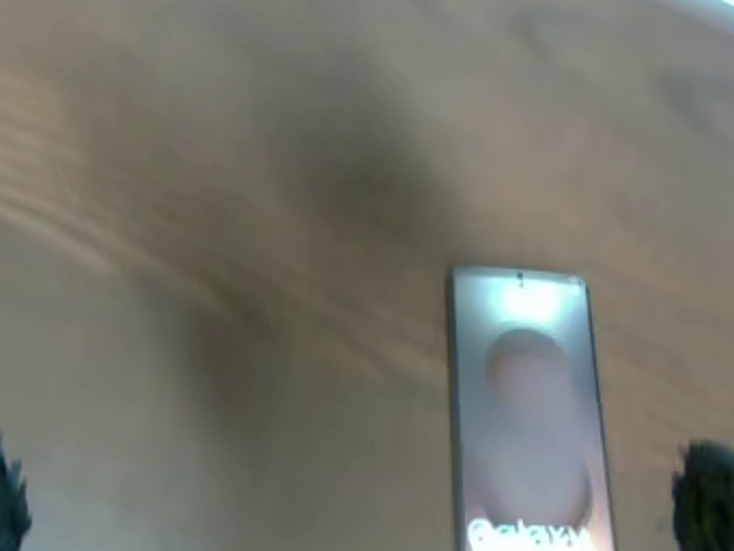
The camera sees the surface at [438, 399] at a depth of 35.2 cm.
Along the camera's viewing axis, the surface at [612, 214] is 42.4 cm out.
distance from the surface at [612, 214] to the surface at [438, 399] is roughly 16.5 cm
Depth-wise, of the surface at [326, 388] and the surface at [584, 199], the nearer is the surface at [326, 388].
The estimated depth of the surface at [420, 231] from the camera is 38.4 cm.
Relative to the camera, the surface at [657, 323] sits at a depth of 40.3 cm.
